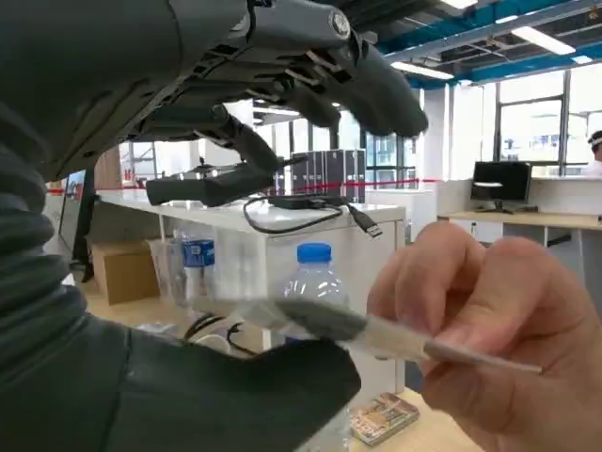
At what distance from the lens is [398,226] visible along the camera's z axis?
1.596 feet

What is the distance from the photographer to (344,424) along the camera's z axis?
1.243 feet

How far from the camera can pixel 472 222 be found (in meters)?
2.52

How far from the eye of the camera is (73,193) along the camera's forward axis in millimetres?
1214

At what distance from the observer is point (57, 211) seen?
124.4 centimetres

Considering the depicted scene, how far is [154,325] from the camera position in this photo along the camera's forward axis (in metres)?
0.84

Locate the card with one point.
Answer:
[343, 325]
